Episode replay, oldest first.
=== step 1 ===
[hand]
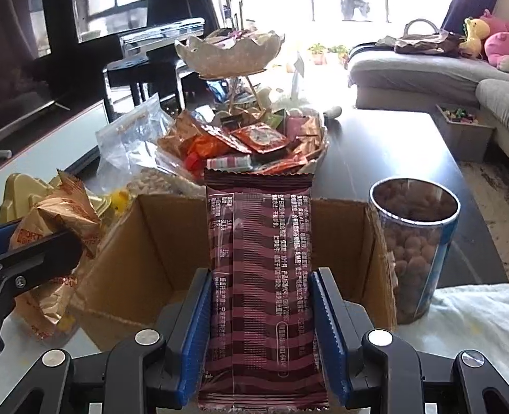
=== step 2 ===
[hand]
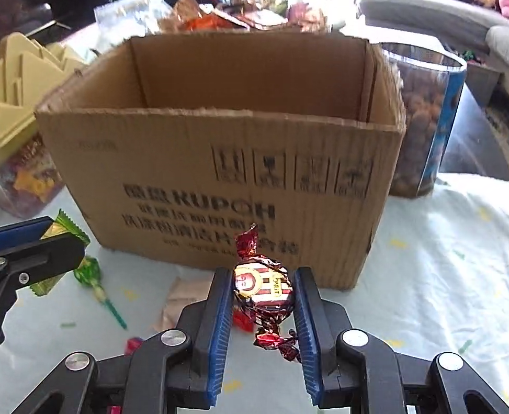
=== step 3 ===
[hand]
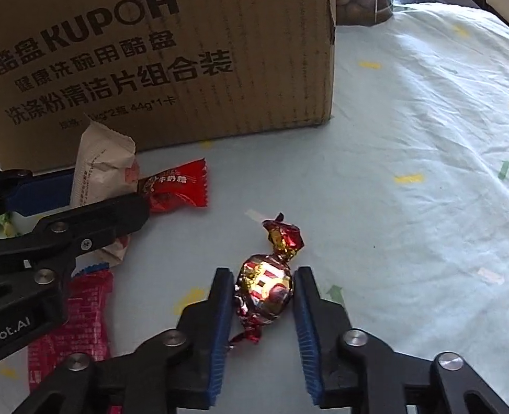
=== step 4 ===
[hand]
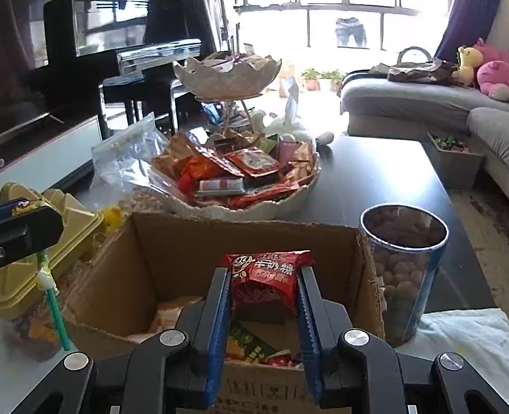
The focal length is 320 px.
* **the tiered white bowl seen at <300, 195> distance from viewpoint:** 44.5 cm
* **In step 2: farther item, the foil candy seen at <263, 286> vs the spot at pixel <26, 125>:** the spot at pixel <26, 125>
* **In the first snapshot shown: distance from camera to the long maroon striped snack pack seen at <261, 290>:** 11.2 cm
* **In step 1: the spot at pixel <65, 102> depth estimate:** 155.1 cm
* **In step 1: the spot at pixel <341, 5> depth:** 333.4 cm
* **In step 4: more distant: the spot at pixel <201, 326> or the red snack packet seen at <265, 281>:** the red snack packet seen at <265, 281>
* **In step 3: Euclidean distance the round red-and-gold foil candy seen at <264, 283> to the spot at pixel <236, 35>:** 9.8 cm
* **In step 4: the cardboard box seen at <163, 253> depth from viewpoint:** 33.4 cm
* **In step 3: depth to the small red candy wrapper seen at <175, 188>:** 15.0 cm
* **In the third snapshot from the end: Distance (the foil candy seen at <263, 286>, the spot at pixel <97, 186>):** 15.9 cm
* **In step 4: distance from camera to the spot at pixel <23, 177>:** 111.6 cm
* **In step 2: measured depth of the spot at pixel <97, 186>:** 21.0 cm
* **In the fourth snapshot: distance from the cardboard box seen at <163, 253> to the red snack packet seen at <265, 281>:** 25.0 cm
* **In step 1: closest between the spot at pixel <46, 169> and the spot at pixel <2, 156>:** the spot at pixel <2, 156>
